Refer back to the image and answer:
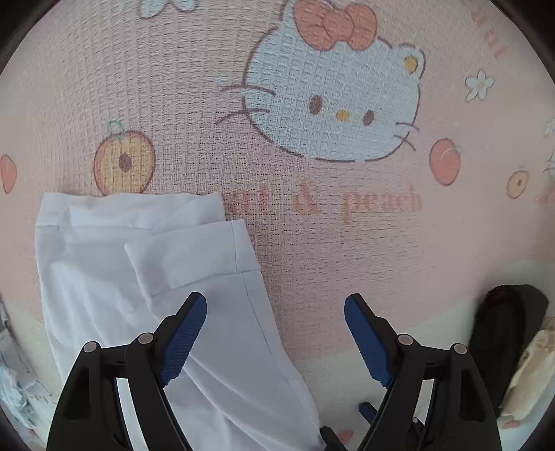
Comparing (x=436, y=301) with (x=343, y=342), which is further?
(x=436, y=301)

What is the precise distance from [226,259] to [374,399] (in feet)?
0.777

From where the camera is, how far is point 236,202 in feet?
0.501

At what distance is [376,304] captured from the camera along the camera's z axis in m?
0.179

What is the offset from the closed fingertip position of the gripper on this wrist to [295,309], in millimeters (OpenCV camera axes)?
(16, 25, 33)

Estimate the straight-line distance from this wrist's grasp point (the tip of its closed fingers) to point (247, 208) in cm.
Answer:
6.3

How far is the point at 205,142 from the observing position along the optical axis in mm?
140

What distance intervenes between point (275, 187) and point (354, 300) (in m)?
0.098

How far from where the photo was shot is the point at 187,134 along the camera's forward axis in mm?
135

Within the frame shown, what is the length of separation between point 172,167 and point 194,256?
0.068 metres

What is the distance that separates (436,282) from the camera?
0.214 meters

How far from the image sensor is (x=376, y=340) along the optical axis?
74 millimetres

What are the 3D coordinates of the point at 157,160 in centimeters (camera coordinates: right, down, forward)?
(-8.7, -5.5, 13.4)

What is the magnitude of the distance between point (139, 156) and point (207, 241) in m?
0.087

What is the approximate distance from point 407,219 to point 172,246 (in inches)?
8.59

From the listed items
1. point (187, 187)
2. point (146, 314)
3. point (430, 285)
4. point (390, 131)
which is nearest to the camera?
point (146, 314)

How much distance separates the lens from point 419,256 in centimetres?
20.2

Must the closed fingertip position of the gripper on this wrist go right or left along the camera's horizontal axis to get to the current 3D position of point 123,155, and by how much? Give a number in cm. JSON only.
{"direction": "left", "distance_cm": 11.8}

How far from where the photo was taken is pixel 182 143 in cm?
13.6

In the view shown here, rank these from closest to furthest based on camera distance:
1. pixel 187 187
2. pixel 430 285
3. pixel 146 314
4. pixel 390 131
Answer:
pixel 146 314 → pixel 187 187 → pixel 390 131 → pixel 430 285

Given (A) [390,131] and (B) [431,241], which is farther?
(B) [431,241]

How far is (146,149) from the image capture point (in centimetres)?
13.0

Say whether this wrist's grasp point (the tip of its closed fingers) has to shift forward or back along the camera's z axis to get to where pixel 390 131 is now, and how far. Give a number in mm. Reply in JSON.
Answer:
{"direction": "forward", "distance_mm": 43}

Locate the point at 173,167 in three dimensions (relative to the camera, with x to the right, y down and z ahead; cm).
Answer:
(-7.5, -4.9, 13.9)

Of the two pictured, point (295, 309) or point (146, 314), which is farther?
point (295, 309)

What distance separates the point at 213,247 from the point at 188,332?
5.7 cm

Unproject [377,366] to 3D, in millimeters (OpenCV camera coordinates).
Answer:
(41, 53, 68)
